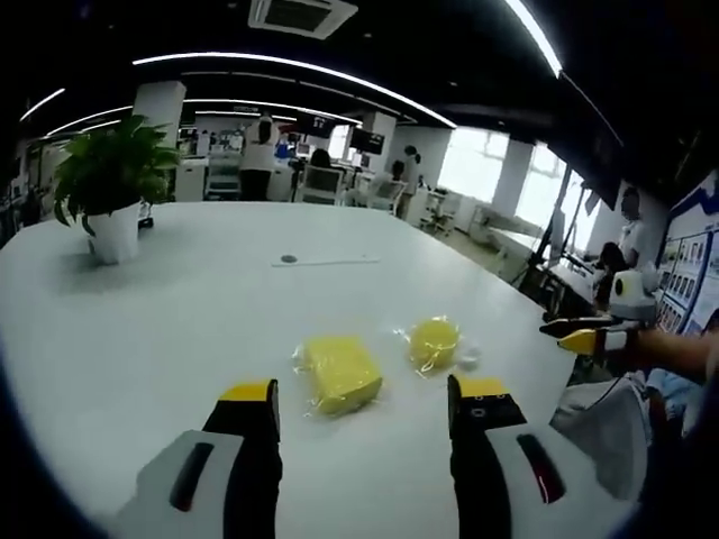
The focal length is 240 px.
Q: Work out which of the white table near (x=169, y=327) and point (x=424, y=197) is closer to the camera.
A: The white table near (x=169, y=327).
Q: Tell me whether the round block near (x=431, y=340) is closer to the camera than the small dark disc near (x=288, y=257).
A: Yes.
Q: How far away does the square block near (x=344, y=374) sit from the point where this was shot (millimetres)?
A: Approximately 251 mm.
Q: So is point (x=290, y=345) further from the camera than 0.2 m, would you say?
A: Yes.
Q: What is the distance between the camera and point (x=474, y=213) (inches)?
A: Approximately 188 in.
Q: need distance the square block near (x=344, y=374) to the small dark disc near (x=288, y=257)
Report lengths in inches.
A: Approximately 15 in.
